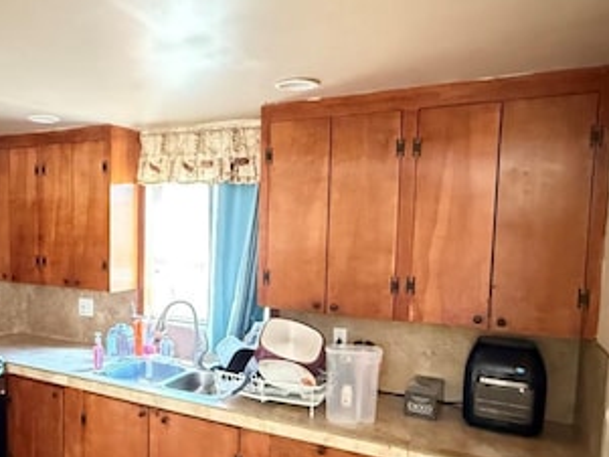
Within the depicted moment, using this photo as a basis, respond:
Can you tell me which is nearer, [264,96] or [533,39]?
[533,39]

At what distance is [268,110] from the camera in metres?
2.52

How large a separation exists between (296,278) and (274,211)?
337mm

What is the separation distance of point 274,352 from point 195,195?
1205 millimetres

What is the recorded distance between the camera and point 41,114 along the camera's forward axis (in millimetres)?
2556

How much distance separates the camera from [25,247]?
3.06 m

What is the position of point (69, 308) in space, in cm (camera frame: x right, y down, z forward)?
(-167, 56, 331)

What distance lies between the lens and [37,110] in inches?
96.9

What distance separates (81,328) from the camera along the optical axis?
328 cm

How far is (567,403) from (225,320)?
174cm

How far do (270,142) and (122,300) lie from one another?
1.50 metres

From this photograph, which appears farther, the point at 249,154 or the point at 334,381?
the point at 249,154

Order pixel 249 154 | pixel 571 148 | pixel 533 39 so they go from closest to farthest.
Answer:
pixel 533 39, pixel 571 148, pixel 249 154

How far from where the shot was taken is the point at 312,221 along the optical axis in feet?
8.02

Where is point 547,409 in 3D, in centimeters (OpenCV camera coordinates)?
(99, 79, 241)

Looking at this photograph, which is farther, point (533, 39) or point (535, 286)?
point (535, 286)

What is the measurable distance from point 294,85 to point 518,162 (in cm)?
91

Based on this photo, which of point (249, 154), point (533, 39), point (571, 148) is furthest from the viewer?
point (249, 154)

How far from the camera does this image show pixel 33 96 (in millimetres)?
2187

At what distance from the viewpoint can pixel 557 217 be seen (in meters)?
2.19

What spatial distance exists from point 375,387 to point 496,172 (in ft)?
3.20

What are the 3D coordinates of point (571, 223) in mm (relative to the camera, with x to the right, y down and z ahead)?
(939, 0, 2170)

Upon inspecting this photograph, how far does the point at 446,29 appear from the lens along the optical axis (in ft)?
5.55
